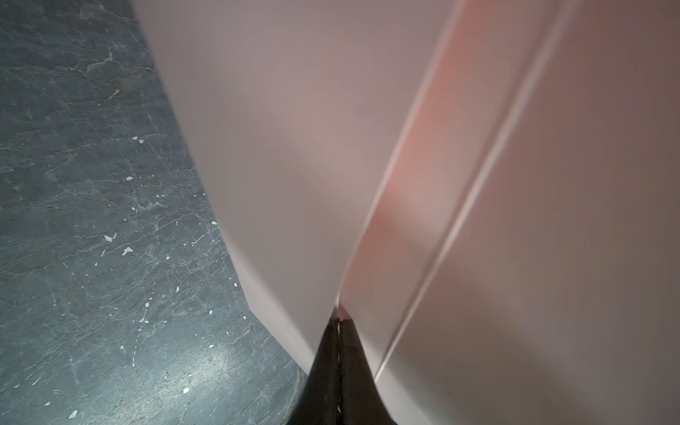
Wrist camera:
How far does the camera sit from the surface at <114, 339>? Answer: 29.4 cm
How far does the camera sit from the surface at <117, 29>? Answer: 33.0 cm
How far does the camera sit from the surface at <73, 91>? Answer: 29.2 cm
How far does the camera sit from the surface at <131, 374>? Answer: 30.2 cm
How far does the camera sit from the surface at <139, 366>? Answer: 30.7 cm
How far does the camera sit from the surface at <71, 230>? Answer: 27.8 cm
